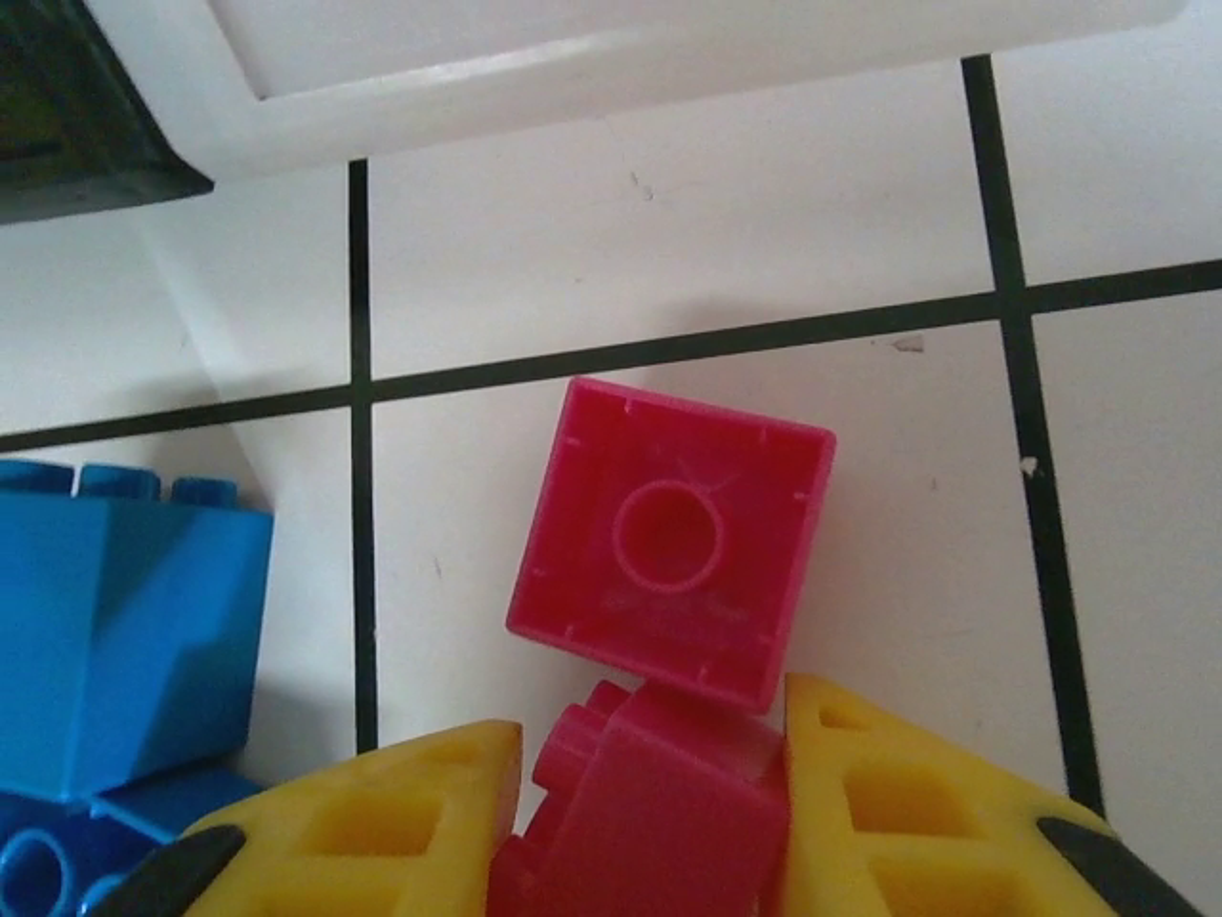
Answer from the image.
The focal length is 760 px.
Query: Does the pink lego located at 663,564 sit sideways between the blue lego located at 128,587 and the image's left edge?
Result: no
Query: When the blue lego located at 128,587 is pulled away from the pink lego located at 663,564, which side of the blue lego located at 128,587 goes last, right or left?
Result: right
